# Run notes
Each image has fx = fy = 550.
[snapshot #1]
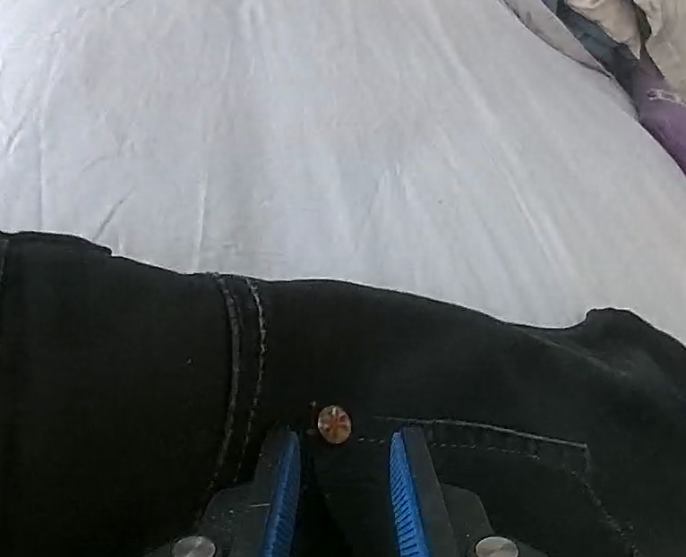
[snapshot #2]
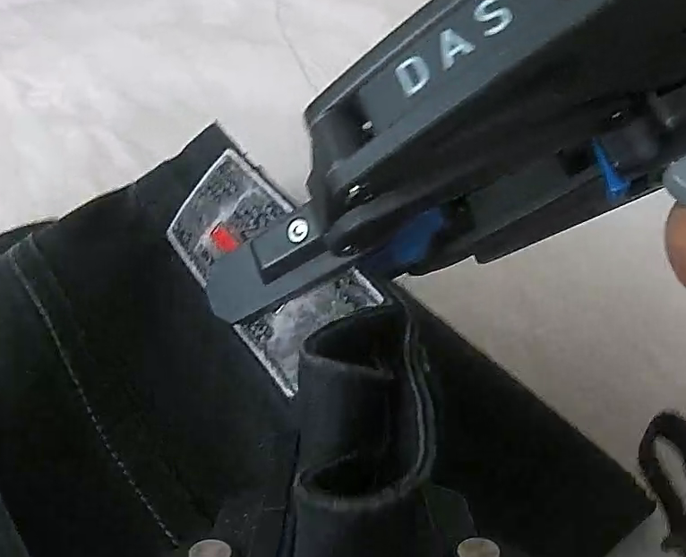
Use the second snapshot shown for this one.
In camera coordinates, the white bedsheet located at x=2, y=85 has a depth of 47 cm.
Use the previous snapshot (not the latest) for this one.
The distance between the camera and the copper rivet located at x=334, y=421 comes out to 13 cm.
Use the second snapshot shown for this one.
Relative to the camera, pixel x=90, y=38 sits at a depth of 56 cm.
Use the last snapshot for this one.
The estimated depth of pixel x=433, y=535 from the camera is 8 cm.
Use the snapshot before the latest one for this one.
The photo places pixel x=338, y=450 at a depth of 13 cm.
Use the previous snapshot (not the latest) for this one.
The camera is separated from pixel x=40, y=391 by 10 cm.
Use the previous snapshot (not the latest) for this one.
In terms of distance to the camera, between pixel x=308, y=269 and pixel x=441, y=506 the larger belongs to pixel x=308, y=269.
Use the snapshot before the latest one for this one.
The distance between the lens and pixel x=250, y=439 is 12 cm.
